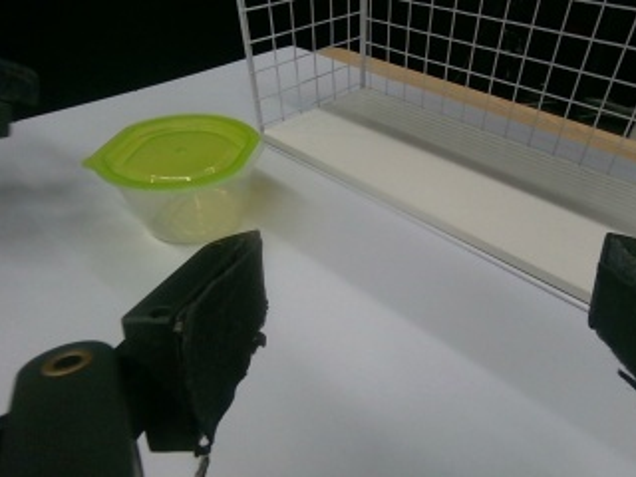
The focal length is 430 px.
Do you know how wide the container is?
Answer:
about 0.100 m
what is distance of the container to the camera
Answer:
about 0.278 m
